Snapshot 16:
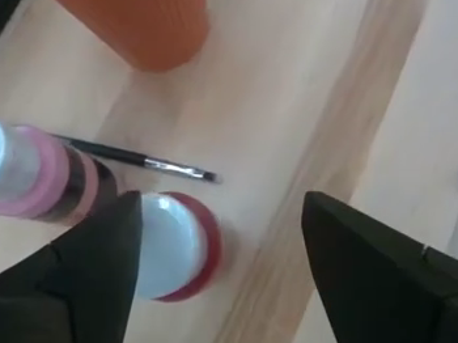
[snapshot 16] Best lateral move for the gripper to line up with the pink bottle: left.
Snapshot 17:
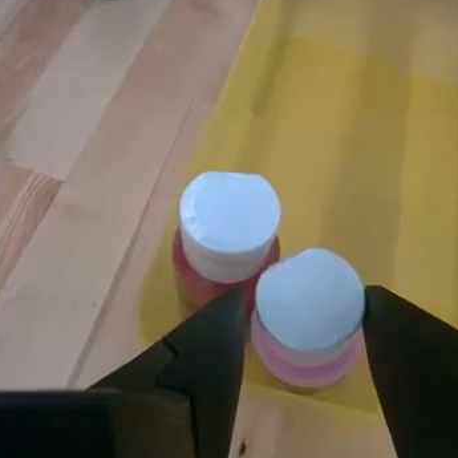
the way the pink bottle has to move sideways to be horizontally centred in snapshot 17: left.
